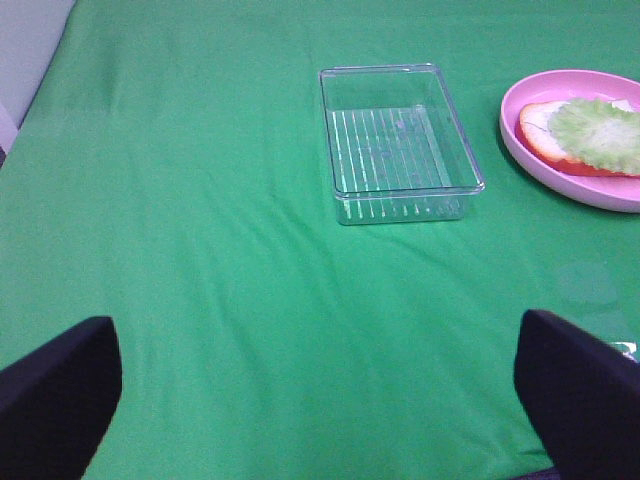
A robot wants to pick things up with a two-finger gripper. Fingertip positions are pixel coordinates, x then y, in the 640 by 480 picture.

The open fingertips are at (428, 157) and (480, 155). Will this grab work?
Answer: Yes

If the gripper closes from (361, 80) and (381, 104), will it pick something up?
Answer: Yes

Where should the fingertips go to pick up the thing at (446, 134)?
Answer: [[423, 131], [459, 113]]

